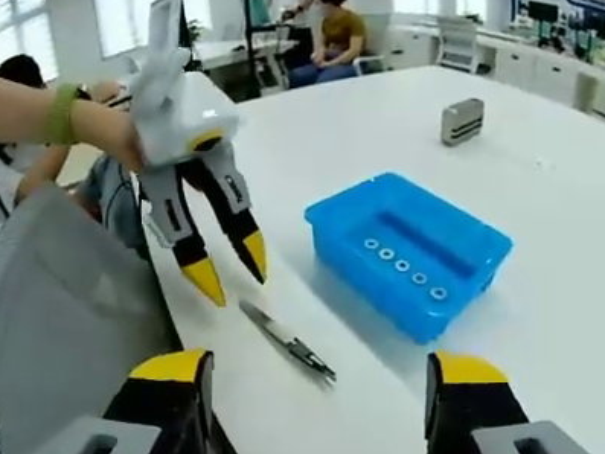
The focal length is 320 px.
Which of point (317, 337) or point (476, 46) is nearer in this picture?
point (317, 337)

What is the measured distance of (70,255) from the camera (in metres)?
0.233

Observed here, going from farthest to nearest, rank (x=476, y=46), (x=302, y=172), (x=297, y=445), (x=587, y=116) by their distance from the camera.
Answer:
(x=476, y=46) → (x=587, y=116) → (x=302, y=172) → (x=297, y=445)

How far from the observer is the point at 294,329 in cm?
26.5

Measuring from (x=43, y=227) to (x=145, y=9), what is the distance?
4.156m

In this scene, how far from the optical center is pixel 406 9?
412.3 cm

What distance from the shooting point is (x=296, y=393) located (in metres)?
0.218

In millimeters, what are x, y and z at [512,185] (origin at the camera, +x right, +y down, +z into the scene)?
(310, -56, 401)

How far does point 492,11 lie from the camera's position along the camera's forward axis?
4.806m

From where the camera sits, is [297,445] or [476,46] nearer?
[297,445]

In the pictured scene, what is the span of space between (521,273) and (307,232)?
0.797ft

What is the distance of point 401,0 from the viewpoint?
13.118ft

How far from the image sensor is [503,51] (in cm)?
192.6

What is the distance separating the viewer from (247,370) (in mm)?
236

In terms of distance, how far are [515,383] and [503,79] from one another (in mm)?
2709

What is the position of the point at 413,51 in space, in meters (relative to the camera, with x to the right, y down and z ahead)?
(1.097, -1.730, 2.710)

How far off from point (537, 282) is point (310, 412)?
0.822 feet

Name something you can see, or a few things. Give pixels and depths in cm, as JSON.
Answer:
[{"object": "tweezers", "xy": [291, 348], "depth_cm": 24.4}]
